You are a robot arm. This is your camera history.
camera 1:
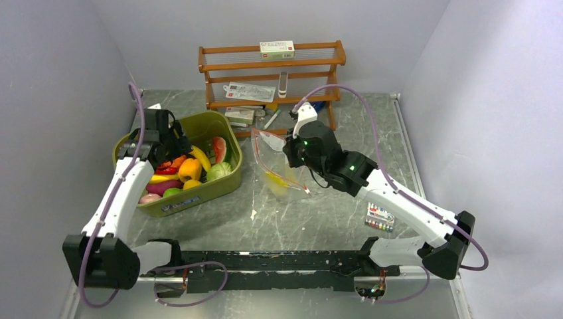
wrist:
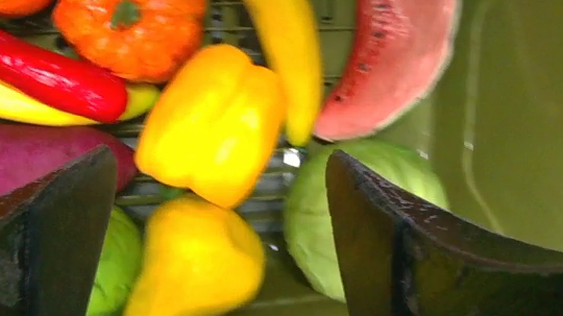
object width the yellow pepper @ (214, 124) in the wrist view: 7 centimeters
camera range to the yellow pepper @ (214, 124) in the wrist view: 23 centimeters
